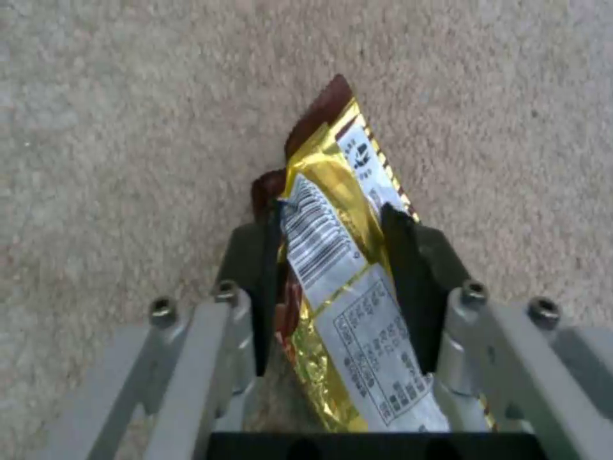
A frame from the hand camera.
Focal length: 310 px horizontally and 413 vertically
[request] How far does the camera sit from pixel column 74, row 303, in inches?
[reply] 4.8 inches
[request] quick q: pixel column 76, row 273 under 3.2 inches from the cam? Answer yes or no.
[reply] no
[request] So how far away from us is pixel column 105, row 266 in this picture, in inches?
[reply] 4.8 inches
[request] From this vantage point, how far off is pixel column 73, row 248, in inches?
[reply] 4.8 inches
